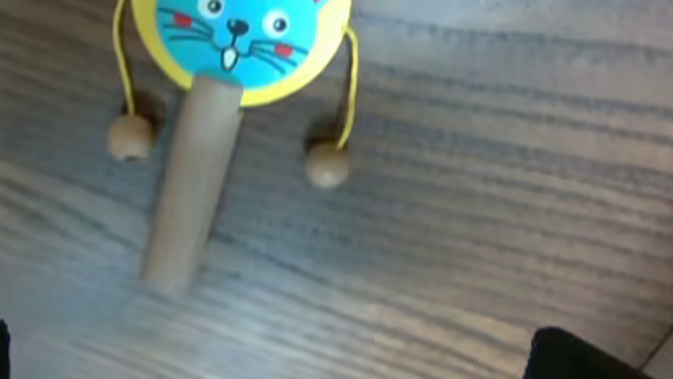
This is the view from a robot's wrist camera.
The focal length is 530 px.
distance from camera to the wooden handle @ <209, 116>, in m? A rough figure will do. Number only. 0.13
